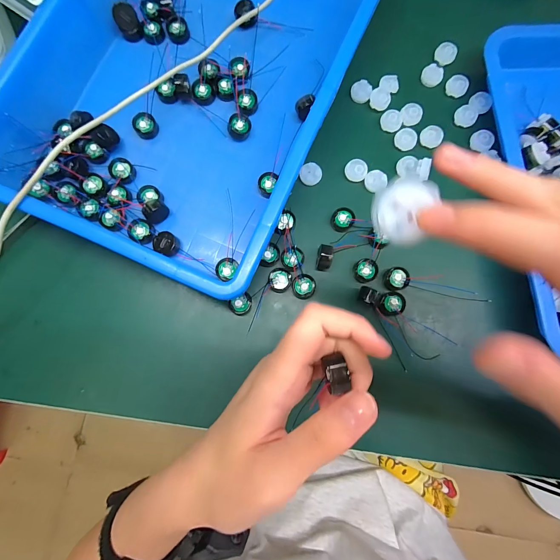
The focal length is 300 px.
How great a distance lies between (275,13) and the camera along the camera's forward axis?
30.0cm

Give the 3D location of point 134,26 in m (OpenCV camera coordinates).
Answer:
(-0.142, -0.248, 0.290)

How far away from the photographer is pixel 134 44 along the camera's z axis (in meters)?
0.308

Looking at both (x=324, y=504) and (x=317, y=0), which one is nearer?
(x=317, y=0)

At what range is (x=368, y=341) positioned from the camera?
14.5 centimetres

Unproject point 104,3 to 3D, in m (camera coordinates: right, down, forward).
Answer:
(-0.163, -0.256, 0.276)

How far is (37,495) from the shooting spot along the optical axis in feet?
2.956

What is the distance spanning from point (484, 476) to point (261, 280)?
1369 mm

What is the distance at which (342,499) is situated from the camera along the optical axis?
35.0cm

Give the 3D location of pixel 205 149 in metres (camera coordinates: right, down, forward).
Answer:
(-0.073, -0.127, 0.290)

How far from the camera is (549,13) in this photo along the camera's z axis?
15.11 inches

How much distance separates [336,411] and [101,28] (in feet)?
1.269

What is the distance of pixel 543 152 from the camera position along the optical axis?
0.272 m

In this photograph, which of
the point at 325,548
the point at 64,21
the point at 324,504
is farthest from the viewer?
the point at 324,504

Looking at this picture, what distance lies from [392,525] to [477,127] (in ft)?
1.454

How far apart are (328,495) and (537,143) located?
0.423 metres

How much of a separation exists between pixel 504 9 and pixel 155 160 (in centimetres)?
50.3

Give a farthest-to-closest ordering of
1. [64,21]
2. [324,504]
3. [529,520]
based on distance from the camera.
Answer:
[529,520] → [324,504] → [64,21]

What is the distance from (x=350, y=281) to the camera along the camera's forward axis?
277 mm

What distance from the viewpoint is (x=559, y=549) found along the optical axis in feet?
2.995

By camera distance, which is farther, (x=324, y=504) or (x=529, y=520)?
(x=529, y=520)

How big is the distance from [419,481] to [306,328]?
0.369 metres

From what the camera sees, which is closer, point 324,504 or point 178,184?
point 178,184
